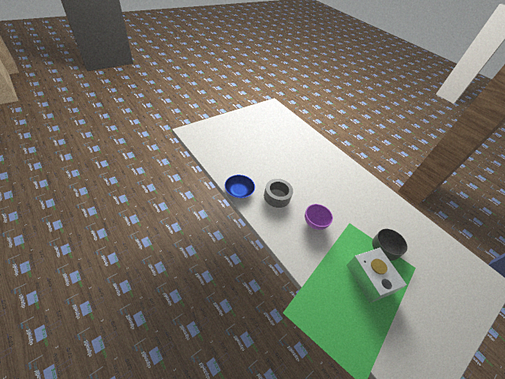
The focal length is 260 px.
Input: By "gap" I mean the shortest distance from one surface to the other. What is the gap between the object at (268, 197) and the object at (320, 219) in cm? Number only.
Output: 7
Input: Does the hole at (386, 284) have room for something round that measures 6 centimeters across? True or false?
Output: false
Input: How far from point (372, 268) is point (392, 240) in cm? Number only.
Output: 23
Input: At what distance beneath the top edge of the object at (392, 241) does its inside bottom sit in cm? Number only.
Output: 4
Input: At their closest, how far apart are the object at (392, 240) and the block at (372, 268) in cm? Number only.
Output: 3
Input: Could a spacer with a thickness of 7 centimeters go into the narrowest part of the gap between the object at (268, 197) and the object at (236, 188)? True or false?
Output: false
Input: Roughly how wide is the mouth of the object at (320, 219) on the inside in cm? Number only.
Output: 9
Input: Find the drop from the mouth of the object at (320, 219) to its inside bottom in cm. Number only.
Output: 5
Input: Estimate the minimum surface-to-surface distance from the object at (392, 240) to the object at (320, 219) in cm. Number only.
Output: 16
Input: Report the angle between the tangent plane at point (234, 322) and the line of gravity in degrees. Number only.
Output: 90
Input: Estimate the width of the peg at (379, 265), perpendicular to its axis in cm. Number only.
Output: 5
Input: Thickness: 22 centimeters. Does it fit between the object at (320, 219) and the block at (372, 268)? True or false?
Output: false
